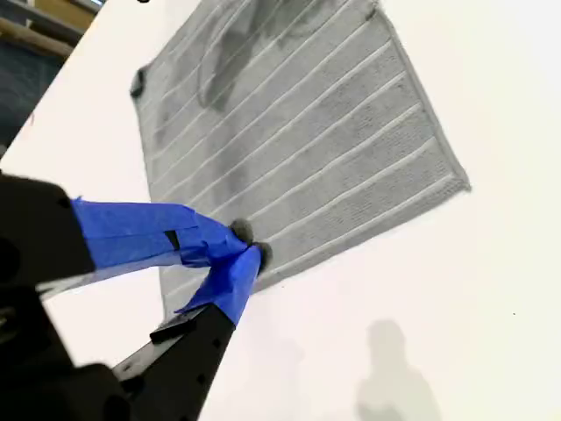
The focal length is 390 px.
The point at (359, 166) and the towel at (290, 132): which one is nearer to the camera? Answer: The point at (359, 166)
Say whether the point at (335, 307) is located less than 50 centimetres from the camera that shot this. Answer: Yep
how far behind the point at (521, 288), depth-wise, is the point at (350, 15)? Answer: 9.4 centimetres
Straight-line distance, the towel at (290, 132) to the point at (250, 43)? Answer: 10.5 centimetres
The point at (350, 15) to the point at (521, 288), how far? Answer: 21.0 centimetres
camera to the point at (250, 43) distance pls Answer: 34.9 centimetres
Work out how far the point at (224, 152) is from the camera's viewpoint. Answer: 34.7 centimetres
